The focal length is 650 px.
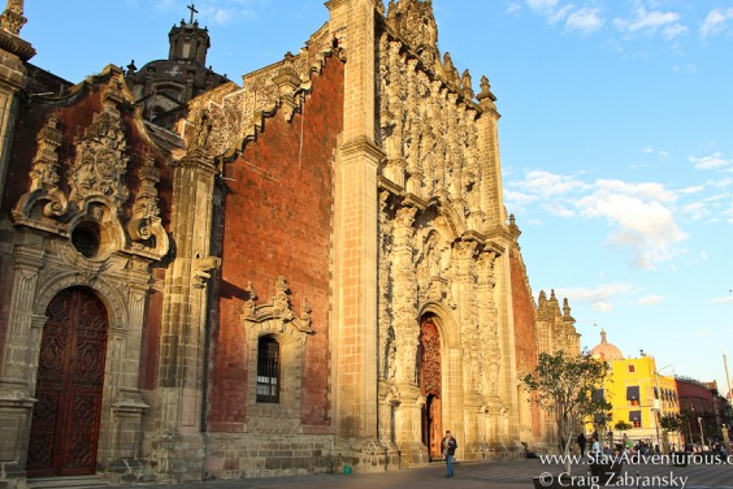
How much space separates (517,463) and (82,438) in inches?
733

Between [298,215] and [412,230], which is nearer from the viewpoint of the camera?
[298,215]

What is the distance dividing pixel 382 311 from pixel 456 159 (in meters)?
11.7

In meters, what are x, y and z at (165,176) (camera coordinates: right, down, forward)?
(-5.34, -1.82, 17.27)

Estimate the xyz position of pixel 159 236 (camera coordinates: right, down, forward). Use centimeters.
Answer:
(-524, -21, 1643)

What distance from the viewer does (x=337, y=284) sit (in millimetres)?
22298

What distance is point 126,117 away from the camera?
54.5 feet

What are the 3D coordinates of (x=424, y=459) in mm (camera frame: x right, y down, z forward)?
(2089, 7756, 23355)

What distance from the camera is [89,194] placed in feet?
49.2

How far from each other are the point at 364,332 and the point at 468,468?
6.77m

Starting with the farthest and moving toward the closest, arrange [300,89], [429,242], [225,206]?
[429,242] > [300,89] > [225,206]

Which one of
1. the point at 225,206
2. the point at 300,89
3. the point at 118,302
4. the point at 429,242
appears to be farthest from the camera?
the point at 429,242

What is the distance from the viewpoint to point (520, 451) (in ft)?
99.5

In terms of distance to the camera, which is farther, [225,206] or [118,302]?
[225,206]

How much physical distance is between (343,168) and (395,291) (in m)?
4.99

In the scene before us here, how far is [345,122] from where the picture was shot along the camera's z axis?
2415cm

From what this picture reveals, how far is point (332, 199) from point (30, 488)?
519 inches

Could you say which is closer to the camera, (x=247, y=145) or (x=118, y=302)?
(x=118, y=302)

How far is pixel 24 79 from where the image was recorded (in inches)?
550

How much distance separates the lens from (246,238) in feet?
62.7

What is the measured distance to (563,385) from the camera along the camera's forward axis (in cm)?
2181

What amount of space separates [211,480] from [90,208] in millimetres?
7367

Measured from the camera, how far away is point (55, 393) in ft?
46.3
